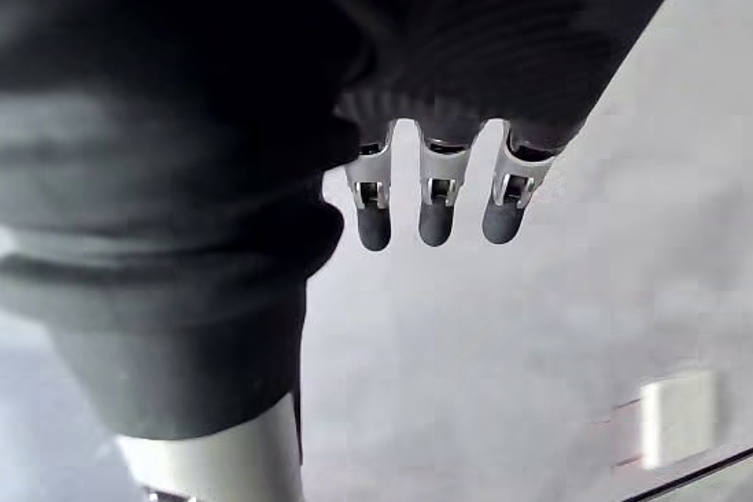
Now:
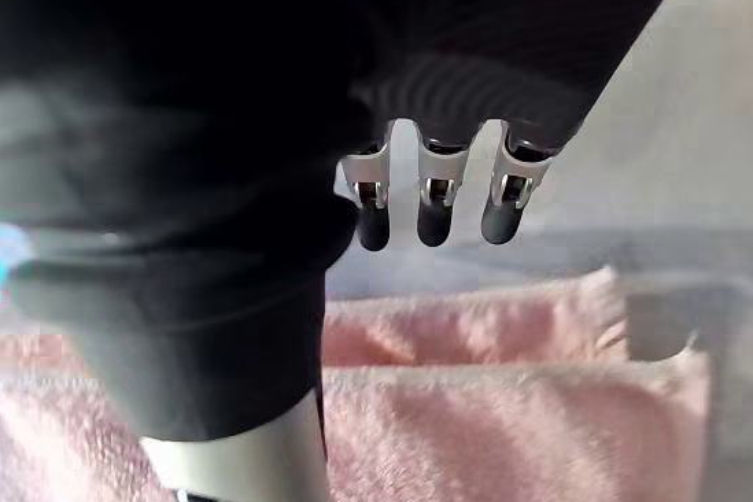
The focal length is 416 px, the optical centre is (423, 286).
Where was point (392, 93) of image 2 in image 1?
on the gripper
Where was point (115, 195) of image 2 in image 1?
on the gripper
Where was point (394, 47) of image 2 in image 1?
on the gripper
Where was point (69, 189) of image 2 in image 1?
on the gripper
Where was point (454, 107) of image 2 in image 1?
on the gripper
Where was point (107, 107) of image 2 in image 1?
on the gripper
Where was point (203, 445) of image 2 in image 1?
on the gripper
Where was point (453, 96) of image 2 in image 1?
on the gripper
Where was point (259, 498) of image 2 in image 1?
on the gripper
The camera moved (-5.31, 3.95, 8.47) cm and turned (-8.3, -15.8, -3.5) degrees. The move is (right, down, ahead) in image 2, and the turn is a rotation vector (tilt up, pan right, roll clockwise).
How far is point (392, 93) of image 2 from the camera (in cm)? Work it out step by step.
Match in image 1: it moves with the camera, so can't triangulate
Depth by eye ≈ 7.0 cm
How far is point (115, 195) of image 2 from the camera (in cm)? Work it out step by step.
Match in image 1: it moves with the camera, so can't triangulate
Depth by eye ≈ 4.2 cm
